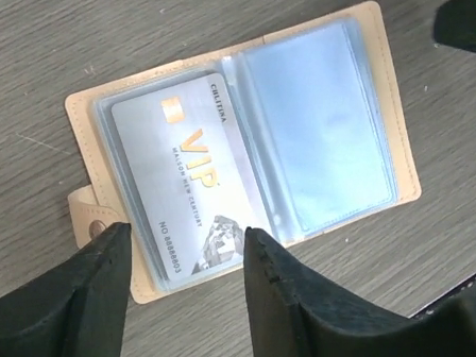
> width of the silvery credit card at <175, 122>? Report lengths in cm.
It's about 6 cm across.
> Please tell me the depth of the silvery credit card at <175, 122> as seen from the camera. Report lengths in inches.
Approximately 8 in.
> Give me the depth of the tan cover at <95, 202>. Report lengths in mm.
The camera is 216 mm from the tan cover at <95, 202>.
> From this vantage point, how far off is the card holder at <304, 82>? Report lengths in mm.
Its depth is about 231 mm.
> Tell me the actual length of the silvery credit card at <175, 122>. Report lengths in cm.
9 cm, roughly.
